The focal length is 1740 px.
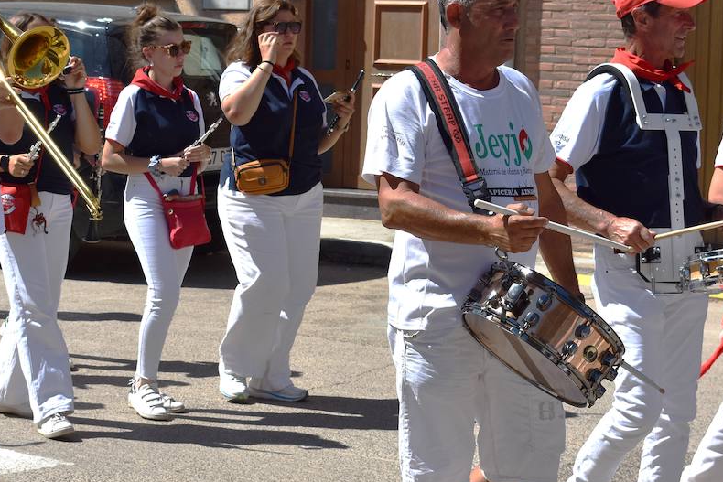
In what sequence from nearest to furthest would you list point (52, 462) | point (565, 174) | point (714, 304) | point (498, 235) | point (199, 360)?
point (498, 235) → point (565, 174) → point (52, 462) → point (199, 360) → point (714, 304)

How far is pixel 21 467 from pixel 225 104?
2.10 meters

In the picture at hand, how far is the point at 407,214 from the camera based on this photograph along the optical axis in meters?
4.80

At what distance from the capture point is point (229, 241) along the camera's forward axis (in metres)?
8.53

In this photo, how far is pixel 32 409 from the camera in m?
7.88

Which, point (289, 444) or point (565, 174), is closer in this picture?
point (565, 174)

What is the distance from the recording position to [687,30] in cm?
568

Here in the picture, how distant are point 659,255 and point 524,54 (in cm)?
910

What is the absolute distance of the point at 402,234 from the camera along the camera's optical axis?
198 inches

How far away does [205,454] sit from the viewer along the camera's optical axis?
293 inches

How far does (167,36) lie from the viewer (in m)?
8.29

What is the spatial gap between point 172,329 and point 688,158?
548 cm

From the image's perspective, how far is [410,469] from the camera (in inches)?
195

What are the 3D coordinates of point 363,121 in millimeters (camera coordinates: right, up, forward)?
(21, 1108, 16080)

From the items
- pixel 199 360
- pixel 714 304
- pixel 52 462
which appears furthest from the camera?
pixel 714 304

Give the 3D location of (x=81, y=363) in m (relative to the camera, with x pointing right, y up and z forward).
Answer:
(-1.53, -0.67, 9.54)

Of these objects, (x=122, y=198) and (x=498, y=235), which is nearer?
(x=498, y=235)

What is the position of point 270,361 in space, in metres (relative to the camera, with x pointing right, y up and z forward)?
(-0.45, -0.60, 8.64)

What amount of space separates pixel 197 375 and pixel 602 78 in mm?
4146

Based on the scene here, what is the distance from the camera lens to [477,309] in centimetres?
477

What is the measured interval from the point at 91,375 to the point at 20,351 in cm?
145

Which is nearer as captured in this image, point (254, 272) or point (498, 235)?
point (498, 235)

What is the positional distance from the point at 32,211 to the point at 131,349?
230cm
